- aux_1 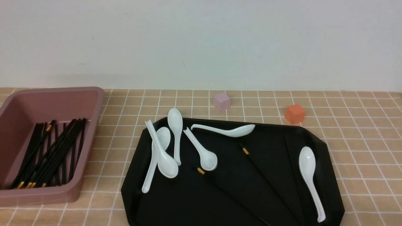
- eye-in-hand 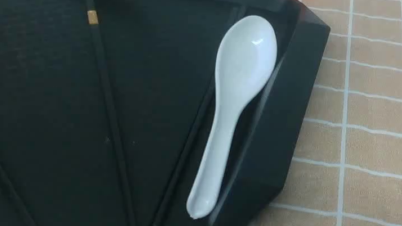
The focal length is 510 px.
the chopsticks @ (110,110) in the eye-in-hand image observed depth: 0.35 m.
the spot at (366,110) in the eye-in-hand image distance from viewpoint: 0.36 m.
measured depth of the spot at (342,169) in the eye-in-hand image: 0.32 m.
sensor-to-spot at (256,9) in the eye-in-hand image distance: 0.46 m.
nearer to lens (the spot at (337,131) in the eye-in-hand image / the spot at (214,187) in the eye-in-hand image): The spot at (214,187) in the eye-in-hand image.
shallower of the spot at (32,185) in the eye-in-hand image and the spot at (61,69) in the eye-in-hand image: The spot at (32,185) in the eye-in-hand image.
